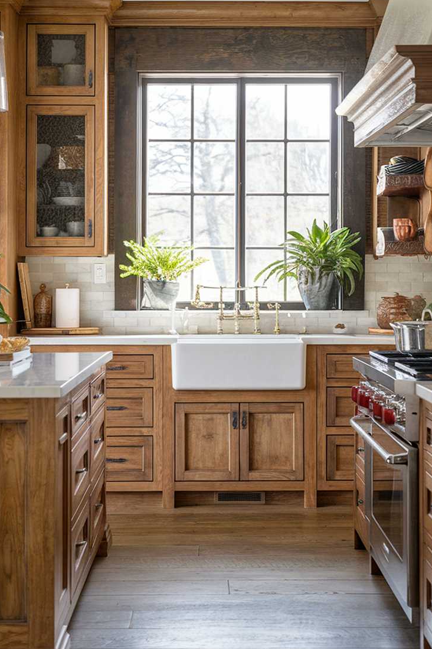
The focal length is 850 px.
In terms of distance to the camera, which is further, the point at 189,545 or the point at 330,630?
the point at 189,545

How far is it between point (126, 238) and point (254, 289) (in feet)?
2.93

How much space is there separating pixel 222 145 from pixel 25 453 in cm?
337

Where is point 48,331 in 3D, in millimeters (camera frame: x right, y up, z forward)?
(-1015, -42, 5149)

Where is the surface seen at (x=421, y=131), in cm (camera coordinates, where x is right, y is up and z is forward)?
(96, 90, 395)

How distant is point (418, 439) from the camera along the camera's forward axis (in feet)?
9.32

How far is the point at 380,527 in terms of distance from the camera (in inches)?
131

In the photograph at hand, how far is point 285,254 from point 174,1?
1736 millimetres

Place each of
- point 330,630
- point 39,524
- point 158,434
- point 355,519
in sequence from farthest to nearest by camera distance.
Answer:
point 158,434 > point 355,519 > point 330,630 > point 39,524

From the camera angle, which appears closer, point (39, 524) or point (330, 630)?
point (39, 524)

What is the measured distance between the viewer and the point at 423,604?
111 inches

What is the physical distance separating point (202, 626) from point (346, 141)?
3325 mm

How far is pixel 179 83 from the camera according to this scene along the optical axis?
5519 mm

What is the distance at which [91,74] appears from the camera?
511 cm

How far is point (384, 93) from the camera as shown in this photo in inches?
132

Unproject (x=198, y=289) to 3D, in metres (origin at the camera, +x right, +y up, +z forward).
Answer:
(-0.11, 0.23, 5.40)

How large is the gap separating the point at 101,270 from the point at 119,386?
3.06 feet

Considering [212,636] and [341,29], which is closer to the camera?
[212,636]

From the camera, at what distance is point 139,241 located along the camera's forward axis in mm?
5490

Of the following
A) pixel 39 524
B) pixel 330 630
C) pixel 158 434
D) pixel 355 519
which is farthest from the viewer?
pixel 158 434

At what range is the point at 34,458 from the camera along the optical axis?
104 inches

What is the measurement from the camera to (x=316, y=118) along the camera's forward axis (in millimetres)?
5534

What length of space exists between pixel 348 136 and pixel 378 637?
3.31 m
